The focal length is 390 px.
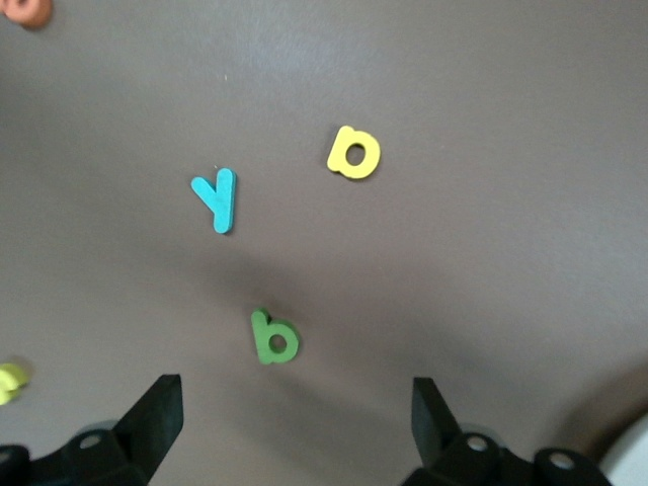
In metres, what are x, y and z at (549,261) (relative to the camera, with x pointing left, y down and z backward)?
(-0.124, 0.010, -0.216)

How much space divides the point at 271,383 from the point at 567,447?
0.181 metres

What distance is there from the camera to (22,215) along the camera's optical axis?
228mm

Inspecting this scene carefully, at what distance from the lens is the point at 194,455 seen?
0.247 m

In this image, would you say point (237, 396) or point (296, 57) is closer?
point (296, 57)

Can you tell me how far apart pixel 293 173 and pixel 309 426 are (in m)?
0.153

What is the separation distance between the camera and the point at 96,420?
247mm

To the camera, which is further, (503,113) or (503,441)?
(503,441)

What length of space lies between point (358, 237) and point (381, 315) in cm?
4.7

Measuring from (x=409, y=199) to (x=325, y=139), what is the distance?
57 millimetres

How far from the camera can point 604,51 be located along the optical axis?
0.198 metres

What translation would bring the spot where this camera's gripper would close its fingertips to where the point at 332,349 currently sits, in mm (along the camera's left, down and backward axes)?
(-14, 2, -67)

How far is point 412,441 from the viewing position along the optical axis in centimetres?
23.8

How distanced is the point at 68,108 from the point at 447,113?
209 mm

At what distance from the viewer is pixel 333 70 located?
207 mm

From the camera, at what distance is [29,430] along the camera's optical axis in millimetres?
250

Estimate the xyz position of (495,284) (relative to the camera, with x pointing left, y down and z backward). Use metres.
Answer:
(-0.095, 0.022, -0.220)

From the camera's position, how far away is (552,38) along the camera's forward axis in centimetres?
19.9

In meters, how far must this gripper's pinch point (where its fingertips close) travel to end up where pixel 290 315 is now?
0.069

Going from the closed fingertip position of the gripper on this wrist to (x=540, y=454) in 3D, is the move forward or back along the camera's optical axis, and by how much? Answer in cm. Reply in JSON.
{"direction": "back", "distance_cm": 6.4}

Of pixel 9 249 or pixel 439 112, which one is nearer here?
pixel 439 112

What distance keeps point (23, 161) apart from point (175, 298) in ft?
0.382

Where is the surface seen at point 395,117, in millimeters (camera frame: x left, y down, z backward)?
(-37, -68, -209)

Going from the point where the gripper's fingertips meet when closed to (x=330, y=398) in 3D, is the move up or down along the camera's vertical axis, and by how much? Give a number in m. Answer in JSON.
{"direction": "down", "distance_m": 0.033}

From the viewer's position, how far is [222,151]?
0.709ft
